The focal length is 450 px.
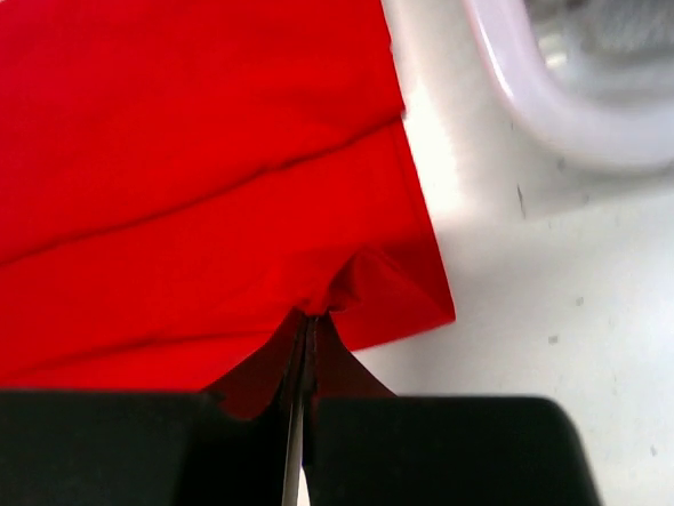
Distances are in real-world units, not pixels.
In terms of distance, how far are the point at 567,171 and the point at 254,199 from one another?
151mm

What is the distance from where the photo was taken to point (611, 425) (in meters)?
0.220

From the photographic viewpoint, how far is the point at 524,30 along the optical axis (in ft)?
0.449

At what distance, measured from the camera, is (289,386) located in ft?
0.273

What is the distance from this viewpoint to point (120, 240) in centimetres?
24.2

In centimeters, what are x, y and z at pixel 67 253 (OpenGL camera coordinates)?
(-15.1, 0.0, -24.6)

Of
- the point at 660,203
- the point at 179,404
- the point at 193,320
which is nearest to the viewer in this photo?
the point at 179,404

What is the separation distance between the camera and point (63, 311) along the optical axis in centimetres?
24.8

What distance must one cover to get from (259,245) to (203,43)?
104mm

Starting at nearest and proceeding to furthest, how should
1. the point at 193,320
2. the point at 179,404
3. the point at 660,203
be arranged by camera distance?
the point at 179,404 < the point at 660,203 < the point at 193,320

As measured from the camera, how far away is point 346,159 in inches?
8.76

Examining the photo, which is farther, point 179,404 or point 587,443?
point 587,443

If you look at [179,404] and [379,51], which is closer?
[179,404]

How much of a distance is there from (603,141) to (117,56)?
0.227 metres

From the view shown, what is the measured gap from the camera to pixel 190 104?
0.229 m

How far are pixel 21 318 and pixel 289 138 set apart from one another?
0.187 m

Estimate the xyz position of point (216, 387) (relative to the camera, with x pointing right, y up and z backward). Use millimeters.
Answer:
(-22, -25, -80)

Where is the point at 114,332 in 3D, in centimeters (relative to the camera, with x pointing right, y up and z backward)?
(-12.5, -4.5, -24.7)

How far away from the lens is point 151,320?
0.244 m

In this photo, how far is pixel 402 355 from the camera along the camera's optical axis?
229 millimetres

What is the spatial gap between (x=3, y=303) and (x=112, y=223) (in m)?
0.085

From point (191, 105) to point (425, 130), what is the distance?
119mm

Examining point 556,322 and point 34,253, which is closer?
point 556,322
